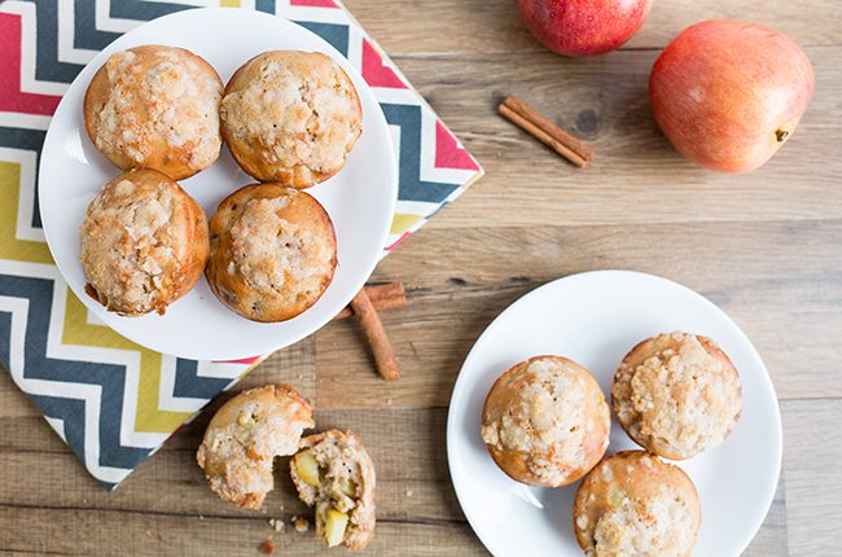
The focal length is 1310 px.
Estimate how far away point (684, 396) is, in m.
0.713
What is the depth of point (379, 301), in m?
0.758
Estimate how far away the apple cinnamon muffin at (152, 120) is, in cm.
66.6
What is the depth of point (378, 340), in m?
0.755
